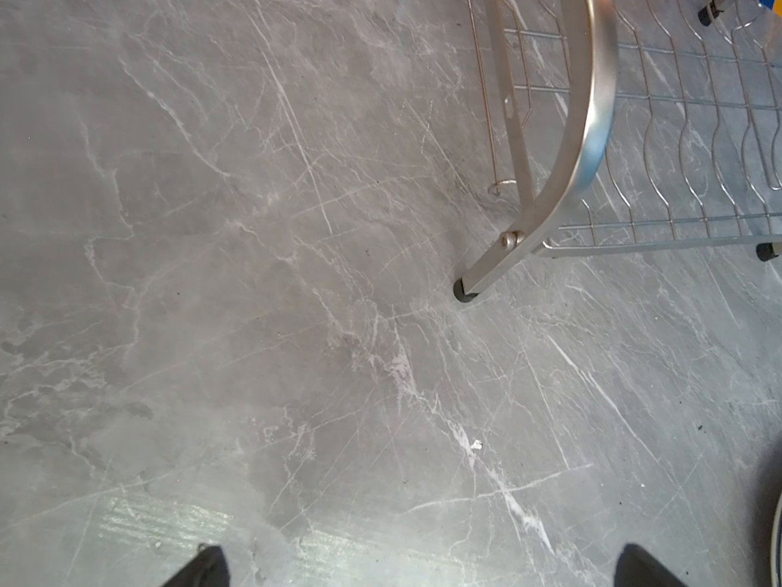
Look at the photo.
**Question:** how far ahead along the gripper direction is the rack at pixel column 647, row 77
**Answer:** Estimated 0.360 meters.

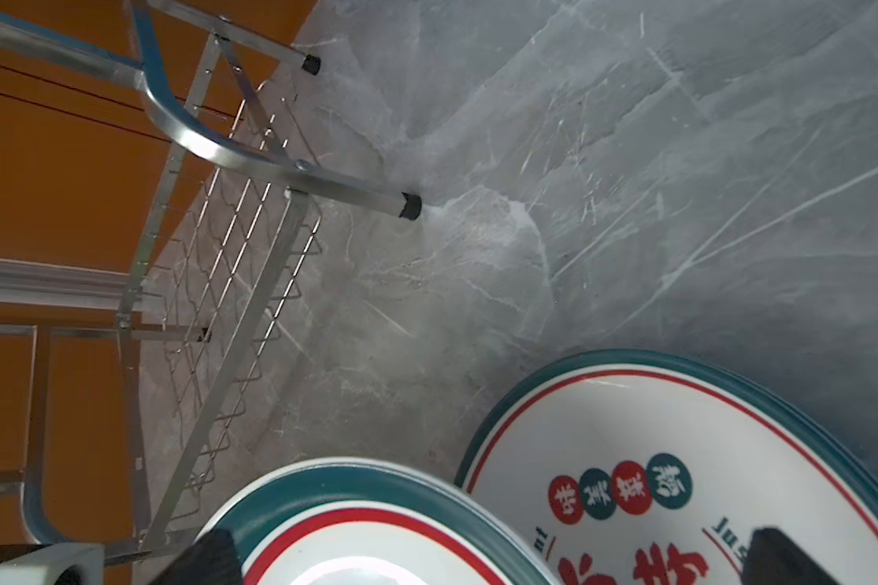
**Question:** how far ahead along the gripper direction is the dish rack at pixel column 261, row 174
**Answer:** Estimated 0.213 meters.

